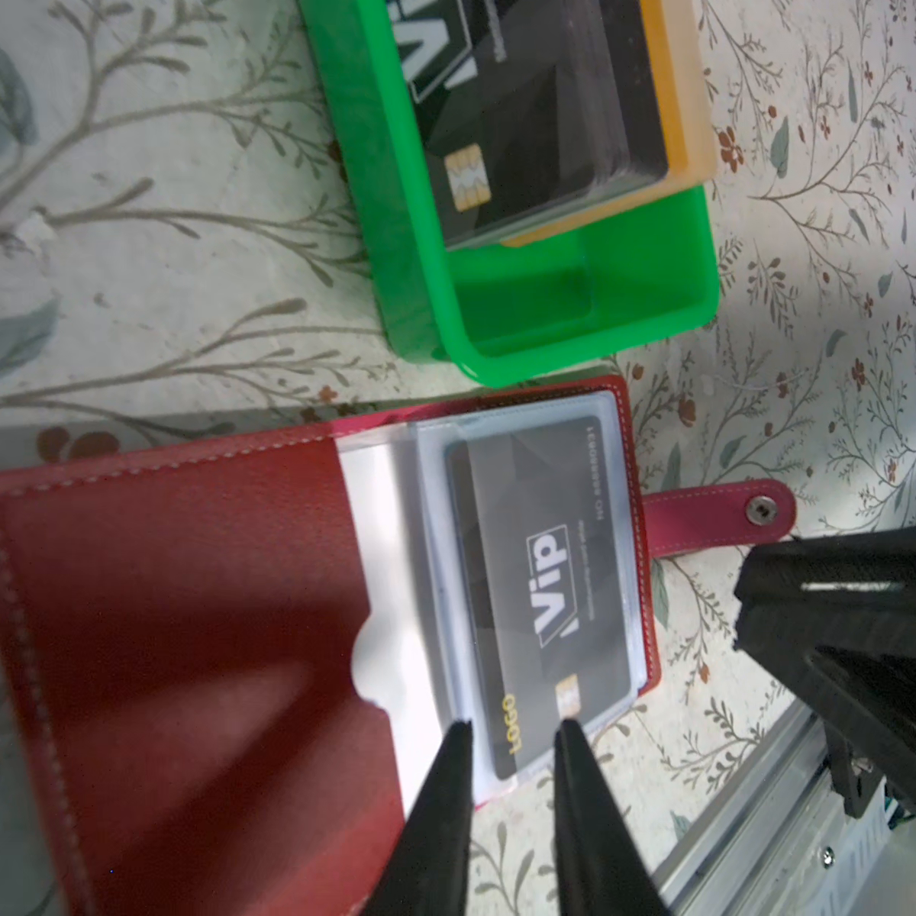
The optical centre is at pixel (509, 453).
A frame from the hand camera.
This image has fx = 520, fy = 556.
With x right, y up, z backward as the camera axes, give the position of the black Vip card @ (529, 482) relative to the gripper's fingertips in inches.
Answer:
0.2, 1.8, -1.9
